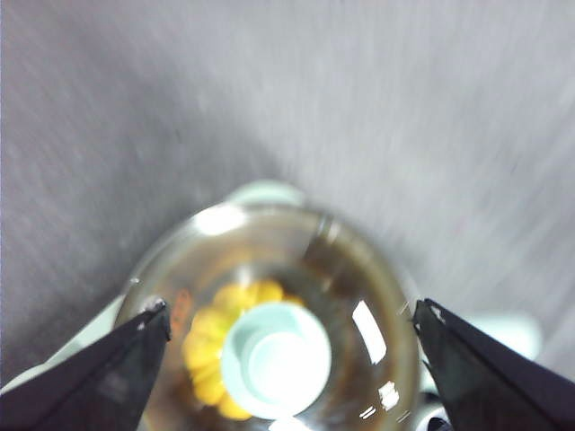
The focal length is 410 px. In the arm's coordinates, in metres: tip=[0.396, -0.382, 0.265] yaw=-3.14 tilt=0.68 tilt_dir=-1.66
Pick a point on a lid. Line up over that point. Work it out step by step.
Lid: pixel (269, 313)
Spot straight below the gripper: (287, 324)
Gap right in the image ≈ -0.007 m
Gap up in the image ≈ 0.005 m
Image right, in the arm's axes = (cos(yaw), sin(yaw)) = (cos(-3.14), sin(-3.14)) = (-1.000, -0.002)
Image up, in the arm's axes = (-sin(yaw), cos(yaw)) = (0.002, -1.000)
Move = gap right · image right + gap up · image up = -0.007 · (-1.000, -0.002) + 0.005 · (0.002, -1.000) = (0.007, -0.005) m
Goal = tip + move = (0.396, -0.382) + (0.007, -0.005) = (0.403, -0.387) m
Length of the move = √(0.007² + (-0.005)²) = 0.009 m
Lined up to begin with (within 0.02 m)? 0.009 < 0.02, so yes
